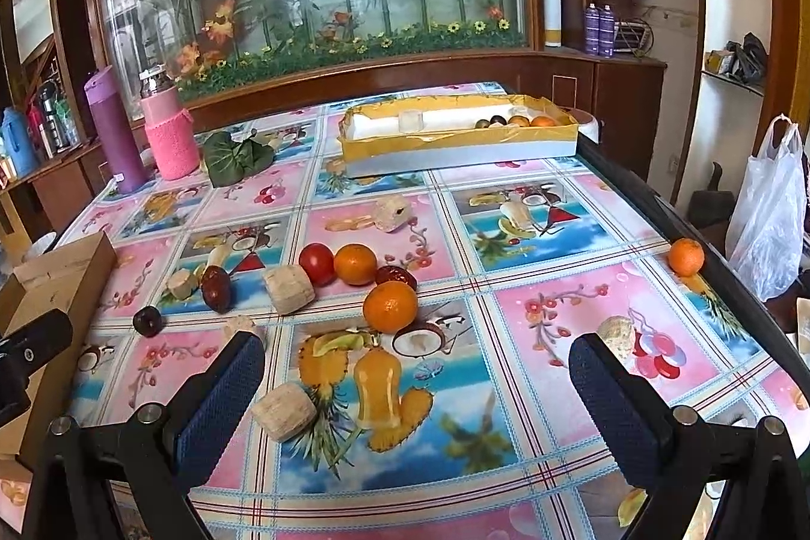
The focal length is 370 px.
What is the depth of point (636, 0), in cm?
128.7
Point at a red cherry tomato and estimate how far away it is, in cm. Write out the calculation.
Location: (317, 258)
Endpoints: (306, 245), (331, 281)
Size in pixels = √((331 - 306)² + (281 - 245)²) = 44 px
True size ≈ 3.4 cm
Depth = focal length · true size / size in pixels = 370 · 3.4 / 44 = 28.6 cm
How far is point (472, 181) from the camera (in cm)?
40.2
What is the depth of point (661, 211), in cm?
31.0
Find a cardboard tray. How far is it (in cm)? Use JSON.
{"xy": [450, 139], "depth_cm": 40.6}
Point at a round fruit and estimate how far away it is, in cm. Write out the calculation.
Location: (356, 264)
Endpoints: (334, 264), (377, 264)
Size in pixels = 377 - 334 = 43 px
True size ≈ 3.3 cm
Depth = focal length · true size / size in pixels = 370 · 3.3 / 43 = 28.4 cm
